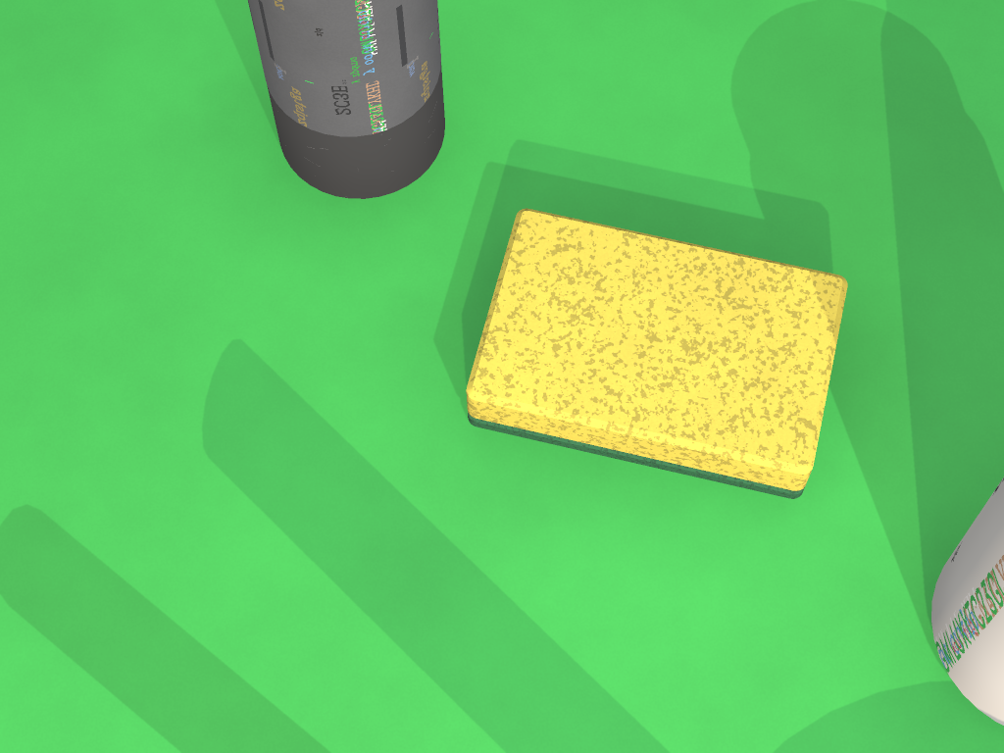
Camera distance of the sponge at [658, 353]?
565mm.
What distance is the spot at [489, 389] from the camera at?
560mm.
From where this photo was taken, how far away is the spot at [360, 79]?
554mm.
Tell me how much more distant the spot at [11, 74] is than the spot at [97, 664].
95mm.
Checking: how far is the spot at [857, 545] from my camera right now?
562mm.
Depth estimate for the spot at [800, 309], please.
572mm.
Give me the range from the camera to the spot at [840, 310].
573mm.
